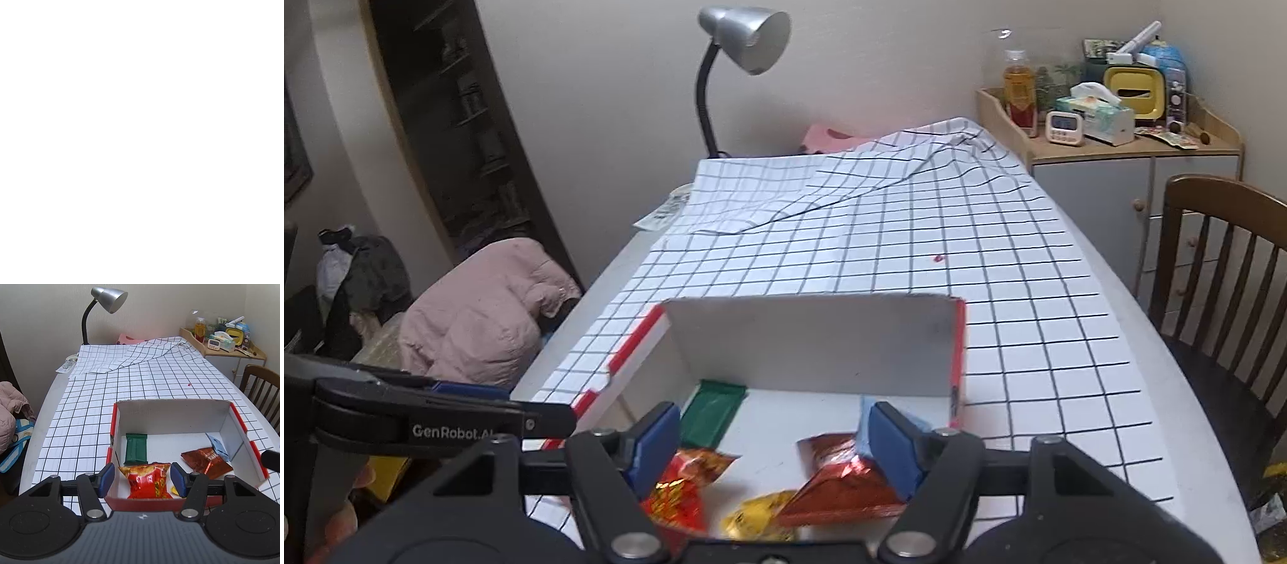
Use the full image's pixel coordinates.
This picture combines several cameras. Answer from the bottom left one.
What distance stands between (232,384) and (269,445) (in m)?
0.333

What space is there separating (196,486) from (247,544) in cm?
4.9

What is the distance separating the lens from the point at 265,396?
2.634ft

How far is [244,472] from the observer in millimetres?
284

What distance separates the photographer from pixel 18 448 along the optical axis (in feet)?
2.475

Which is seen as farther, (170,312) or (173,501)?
(170,312)

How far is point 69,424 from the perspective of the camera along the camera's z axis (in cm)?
46.5

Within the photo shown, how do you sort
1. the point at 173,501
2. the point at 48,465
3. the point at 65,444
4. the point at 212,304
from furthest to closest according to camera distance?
the point at 212,304, the point at 65,444, the point at 48,465, the point at 173,501

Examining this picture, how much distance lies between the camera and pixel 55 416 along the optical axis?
49.4 centimetres

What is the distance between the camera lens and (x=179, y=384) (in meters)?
0.606

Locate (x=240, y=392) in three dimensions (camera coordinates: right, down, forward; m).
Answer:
(0.414, -0.131, 0.565)

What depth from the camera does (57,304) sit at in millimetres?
696

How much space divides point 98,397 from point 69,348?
65.2 centimetres

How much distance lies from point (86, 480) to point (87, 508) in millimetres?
33

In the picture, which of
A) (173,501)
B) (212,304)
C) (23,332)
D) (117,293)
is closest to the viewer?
(173,501)

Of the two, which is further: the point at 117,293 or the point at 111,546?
the point at 117,293

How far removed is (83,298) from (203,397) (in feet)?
2.968

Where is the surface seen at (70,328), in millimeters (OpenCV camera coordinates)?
(-450, -618, 835)

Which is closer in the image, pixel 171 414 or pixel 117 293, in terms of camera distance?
pixel 171 414

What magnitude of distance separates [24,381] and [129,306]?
93.9cm

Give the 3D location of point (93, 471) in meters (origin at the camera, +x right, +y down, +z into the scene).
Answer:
(-0.108, 0.110, 0.352)

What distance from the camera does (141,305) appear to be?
0.839 metres

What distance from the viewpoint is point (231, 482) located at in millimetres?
82
